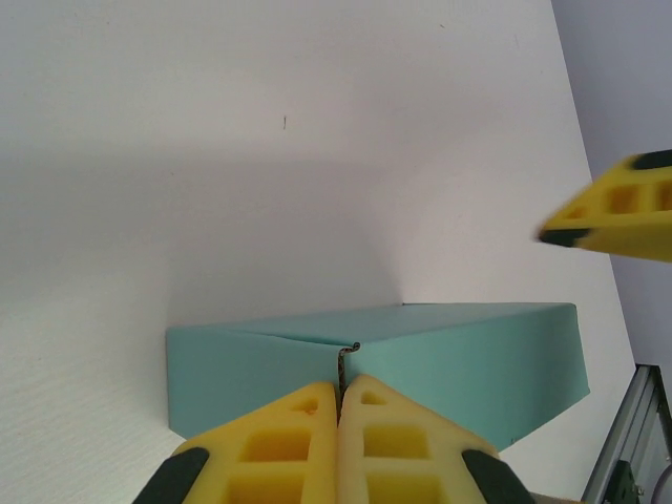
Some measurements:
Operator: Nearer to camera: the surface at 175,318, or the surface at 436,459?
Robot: surface at 436,459
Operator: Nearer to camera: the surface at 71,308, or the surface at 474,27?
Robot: surface at 71,308
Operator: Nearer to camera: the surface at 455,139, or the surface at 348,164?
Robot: surface at 348,164
